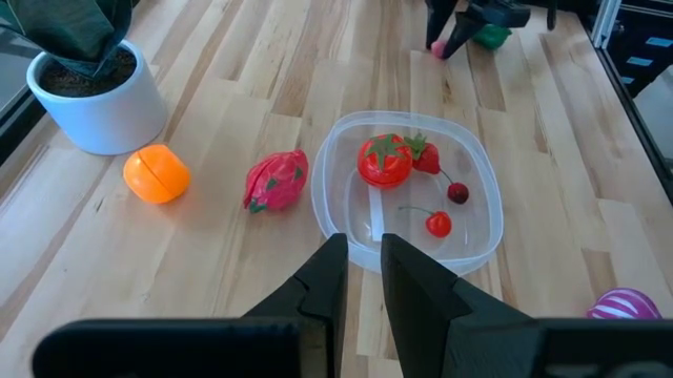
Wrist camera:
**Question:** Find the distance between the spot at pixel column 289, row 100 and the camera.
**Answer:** 415 mm.

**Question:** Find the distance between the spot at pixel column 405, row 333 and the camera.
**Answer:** 82 mm.

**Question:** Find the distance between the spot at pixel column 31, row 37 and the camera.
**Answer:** 238 mm.

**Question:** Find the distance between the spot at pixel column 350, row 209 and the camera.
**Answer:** 343 mm.

